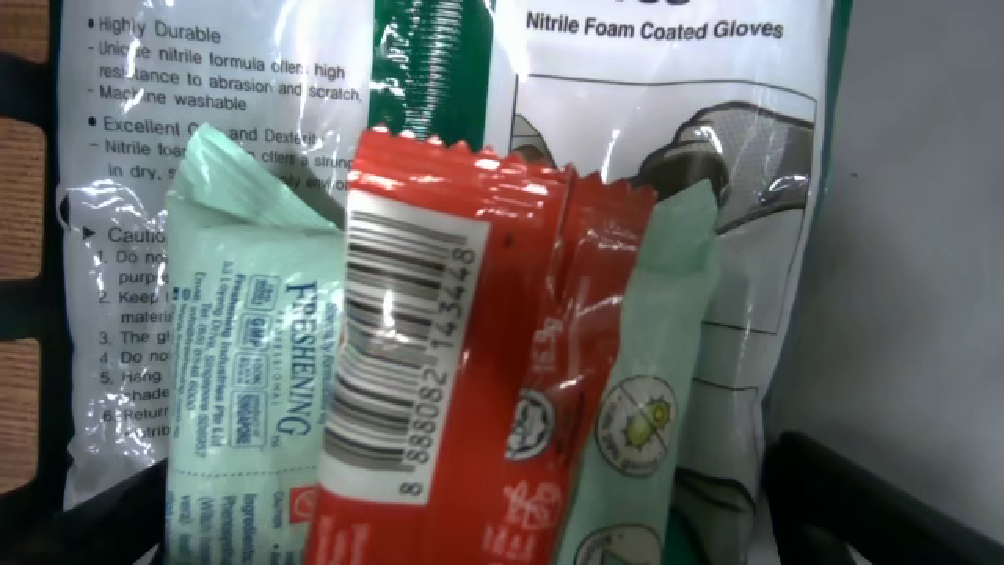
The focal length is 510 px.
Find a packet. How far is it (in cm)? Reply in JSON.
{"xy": [493, 242], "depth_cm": 5.4}
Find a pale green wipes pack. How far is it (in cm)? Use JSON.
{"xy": [256, 251], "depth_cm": 6.5}
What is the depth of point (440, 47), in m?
0.08
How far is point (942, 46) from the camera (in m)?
0.09
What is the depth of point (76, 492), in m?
0.09
